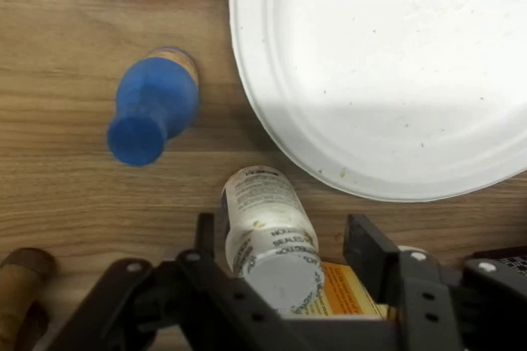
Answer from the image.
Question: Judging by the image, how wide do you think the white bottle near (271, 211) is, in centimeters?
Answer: Around 4.3 centimeters.

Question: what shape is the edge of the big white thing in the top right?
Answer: round and curved

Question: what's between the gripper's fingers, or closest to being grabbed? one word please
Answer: bottle

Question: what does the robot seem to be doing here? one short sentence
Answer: it seems to be picking up or moving one of the items on the wooden table.

